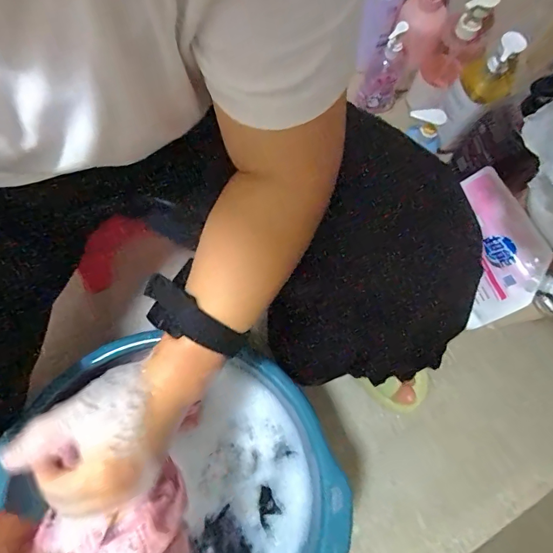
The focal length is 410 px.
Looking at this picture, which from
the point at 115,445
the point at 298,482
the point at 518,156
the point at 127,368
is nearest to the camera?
the point at 115,445

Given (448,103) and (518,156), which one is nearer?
(518,156)

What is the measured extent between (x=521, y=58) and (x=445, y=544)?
74.9 centimetres

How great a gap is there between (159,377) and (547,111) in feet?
1.250

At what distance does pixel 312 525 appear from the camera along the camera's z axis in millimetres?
481

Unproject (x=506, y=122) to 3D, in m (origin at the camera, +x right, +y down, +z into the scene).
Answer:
(0.369, -0.246, 0.668)

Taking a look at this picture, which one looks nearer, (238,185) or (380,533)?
(238,185)

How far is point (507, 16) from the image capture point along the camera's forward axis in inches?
25.26

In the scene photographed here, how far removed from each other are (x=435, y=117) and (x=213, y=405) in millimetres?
593

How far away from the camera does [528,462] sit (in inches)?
26.39

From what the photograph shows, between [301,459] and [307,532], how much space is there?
0.256 feet

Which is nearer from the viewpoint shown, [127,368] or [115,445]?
[115,445]

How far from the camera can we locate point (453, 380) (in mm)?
741

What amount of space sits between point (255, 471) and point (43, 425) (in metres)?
0.326

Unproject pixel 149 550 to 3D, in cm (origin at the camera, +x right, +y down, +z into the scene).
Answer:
(-9.5, 20.4, 30.8)

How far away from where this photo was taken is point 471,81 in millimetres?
717

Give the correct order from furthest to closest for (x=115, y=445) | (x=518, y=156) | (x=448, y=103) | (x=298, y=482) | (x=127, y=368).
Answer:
(x=448, y=103) > (x=518, y=156) > (x=298, y=482) > (x=127, y=368) > (x=115, y=445)

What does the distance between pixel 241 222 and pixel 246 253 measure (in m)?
0.024

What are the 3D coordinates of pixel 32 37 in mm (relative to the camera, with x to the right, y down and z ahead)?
(-116, -114, 197)

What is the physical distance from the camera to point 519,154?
2.154 ft

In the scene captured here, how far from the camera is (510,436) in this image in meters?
0.691

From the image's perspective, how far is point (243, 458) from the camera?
53.8 cm

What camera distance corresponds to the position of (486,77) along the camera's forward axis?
69.0 centimetres
